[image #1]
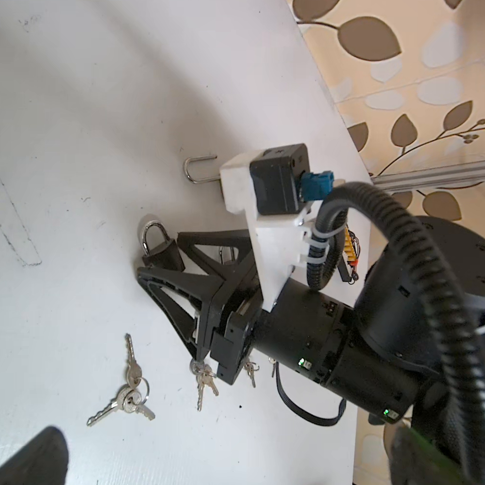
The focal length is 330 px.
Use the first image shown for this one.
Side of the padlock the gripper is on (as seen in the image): right
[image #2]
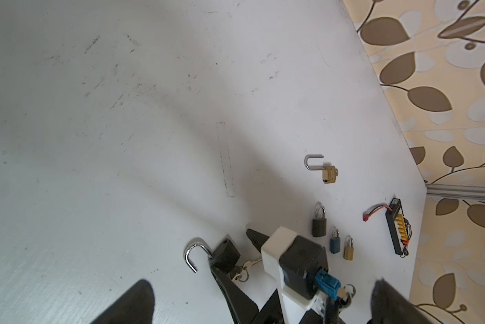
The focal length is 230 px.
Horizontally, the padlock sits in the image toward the right.
